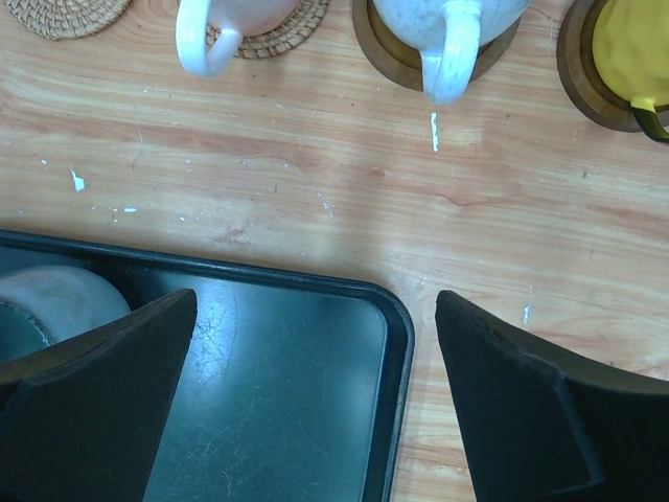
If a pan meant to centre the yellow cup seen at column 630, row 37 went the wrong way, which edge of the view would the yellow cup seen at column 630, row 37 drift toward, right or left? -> right
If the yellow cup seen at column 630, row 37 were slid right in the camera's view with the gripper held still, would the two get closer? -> no
